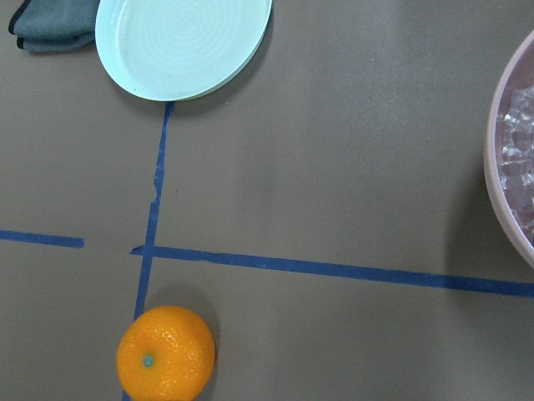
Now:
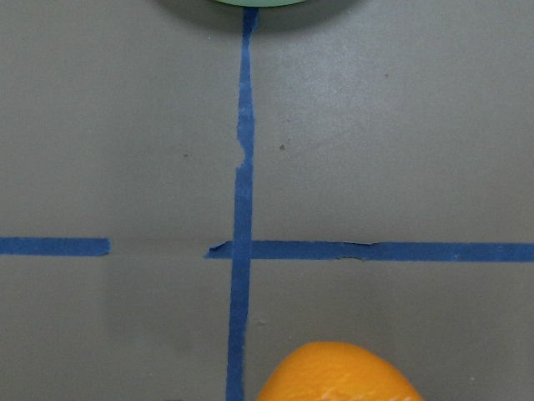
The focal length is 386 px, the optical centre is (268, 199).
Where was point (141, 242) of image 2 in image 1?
[99, 242]
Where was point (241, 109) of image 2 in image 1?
[157, 166]
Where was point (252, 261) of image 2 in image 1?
[153, 258]
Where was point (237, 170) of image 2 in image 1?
[151, 203]
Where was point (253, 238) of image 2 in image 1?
[155, 244]
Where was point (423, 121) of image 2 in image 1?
[258, 178]
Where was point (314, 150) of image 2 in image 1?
[193, 194]
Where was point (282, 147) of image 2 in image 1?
[176, 191]
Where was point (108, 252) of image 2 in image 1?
[82, 246]
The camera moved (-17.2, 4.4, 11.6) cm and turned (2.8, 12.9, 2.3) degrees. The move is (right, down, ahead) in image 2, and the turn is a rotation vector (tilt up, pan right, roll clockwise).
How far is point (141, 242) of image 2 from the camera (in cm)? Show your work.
Match in image 1: (99, 242)
Lens distortion: small
Corrected for the turn = (99, 242) rotated by (-2.8, -12.9, -2.3) degrees = (-17, 278)
Shift in x = -17 - 141 = -158 px
Pixels from centre = -17 - 268 = -285 px
Depth = (focal length * move right - pixels from centre * move ahead) / shift = (386 * (-17.2) - (-285) * 11.6) / (-158) = (-6639.2 - (-3306)) / (-158) = -3333.2 / (-158) = 21.1 cm
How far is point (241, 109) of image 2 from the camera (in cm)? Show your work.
Match in image 1: (157, 166)
Lens distortion: small
Corrected for the turn = (157, 166) rotated by (-2.8, -12.9, -2.3) degrees = (54, 189)
Shift in x = 54 - 241 = -187 px
Pixels from centre = 54 - 268 = -214 px
Depth = (focal length * move right - pixels from centre * move ahead) / shift = (386 * (-17.2) - (-214) * 11.6) / (-187) = (-6639.2 - (-2482.4)) / (-187) = -4156.8 / (-187) = 22.2 cm
